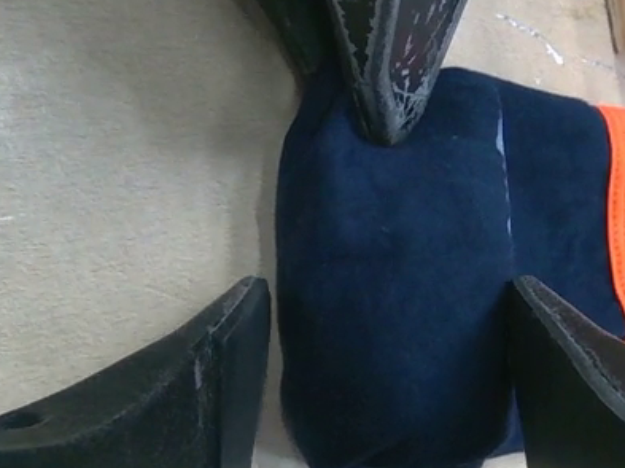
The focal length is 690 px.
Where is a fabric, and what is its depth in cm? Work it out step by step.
Location: (474, 207)
Endpoints: (467, 72), (491, 454)
Span in the image = √((491 − 467)² + (454 − 72)²) = 383 px
Physical span ≈ 8.9 cm
Depth = focal length × physical span ÷ span in the image = 690 × 8.9 ÷ 383 = 16.0 cm
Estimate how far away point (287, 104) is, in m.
0.165
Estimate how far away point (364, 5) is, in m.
0.117
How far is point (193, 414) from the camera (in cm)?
9.2
